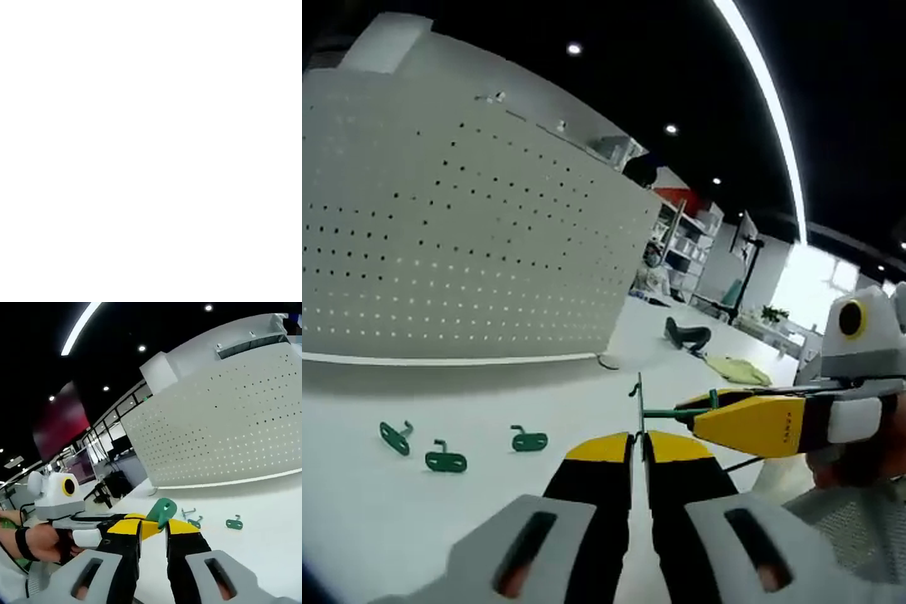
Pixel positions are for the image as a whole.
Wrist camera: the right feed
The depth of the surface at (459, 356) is 37.0 centimetres.
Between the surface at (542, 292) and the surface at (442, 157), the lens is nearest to the surface at (442, 157).
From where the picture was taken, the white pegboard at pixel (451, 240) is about 30.2 centimetres away.
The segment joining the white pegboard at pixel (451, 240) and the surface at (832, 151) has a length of 353.1 centimetres.
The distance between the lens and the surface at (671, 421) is 41.8 centimetres.
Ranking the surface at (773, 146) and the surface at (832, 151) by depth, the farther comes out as the surface at (773, 146).
